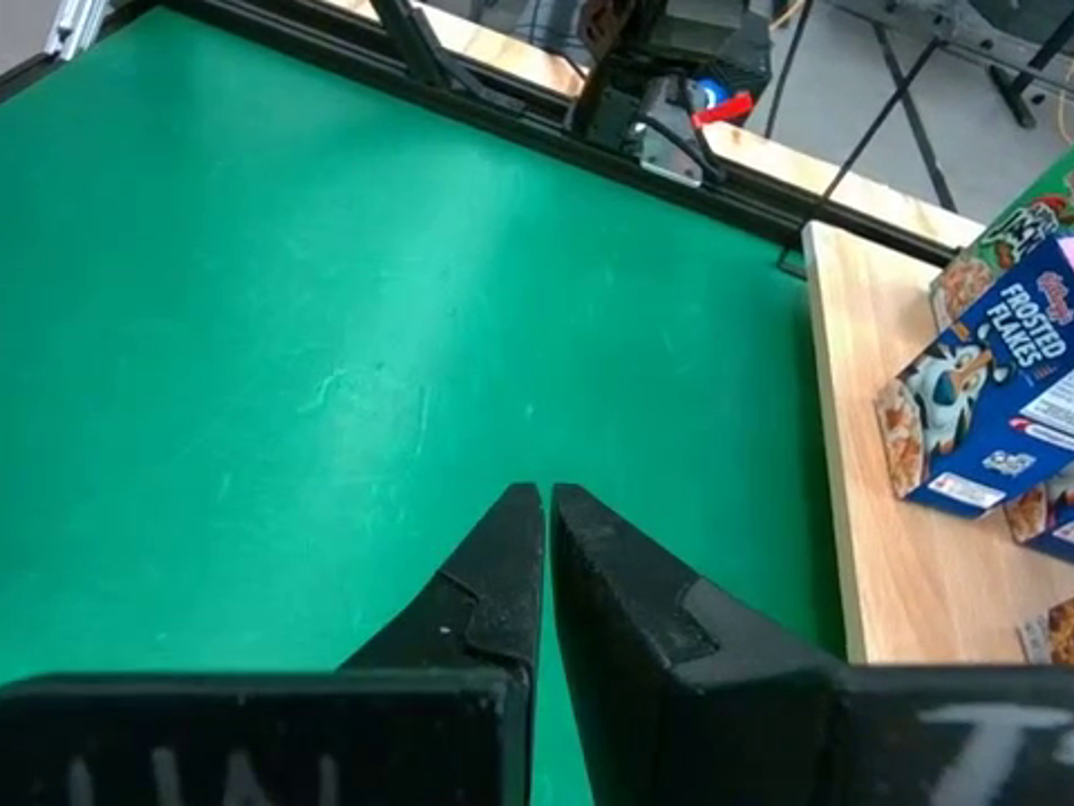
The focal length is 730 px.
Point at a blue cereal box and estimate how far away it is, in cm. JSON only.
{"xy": [1063, 354], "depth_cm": 29.0}
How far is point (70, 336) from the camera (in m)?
0.346
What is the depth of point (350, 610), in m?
0.297
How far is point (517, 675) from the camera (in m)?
0.058
